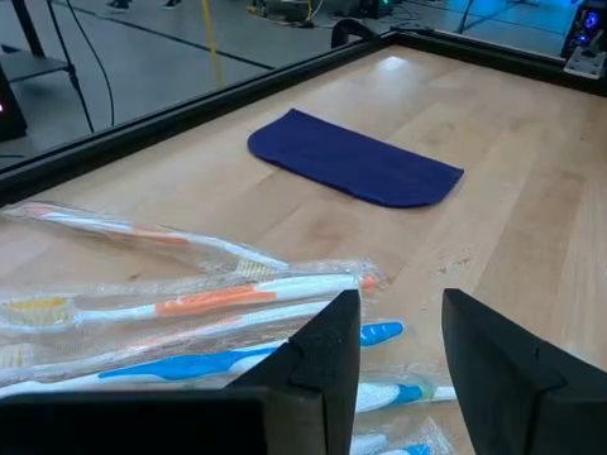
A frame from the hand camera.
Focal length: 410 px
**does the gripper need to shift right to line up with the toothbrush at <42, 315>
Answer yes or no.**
no

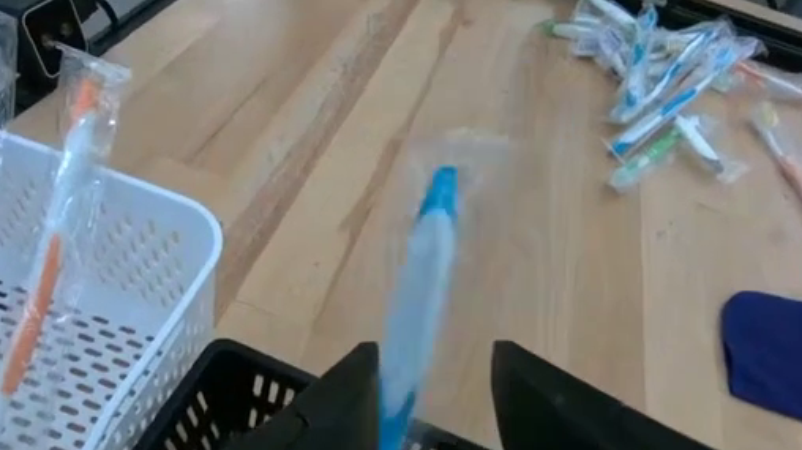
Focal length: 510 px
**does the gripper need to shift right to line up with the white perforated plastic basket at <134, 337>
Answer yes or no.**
no

